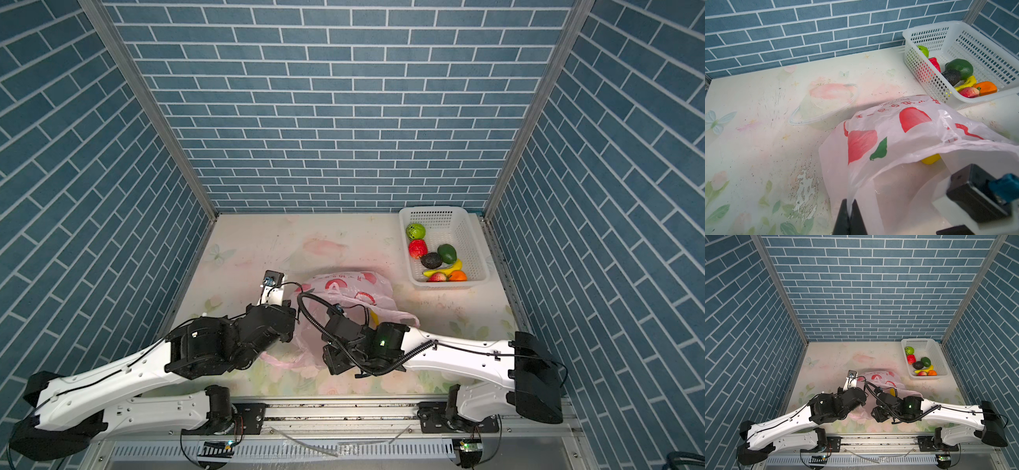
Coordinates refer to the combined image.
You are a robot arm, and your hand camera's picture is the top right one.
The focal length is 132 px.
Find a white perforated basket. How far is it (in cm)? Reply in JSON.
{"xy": [929, 26], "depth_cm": 51.2}
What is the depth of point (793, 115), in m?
0.445
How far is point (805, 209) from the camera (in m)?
0.315
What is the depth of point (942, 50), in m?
0.562
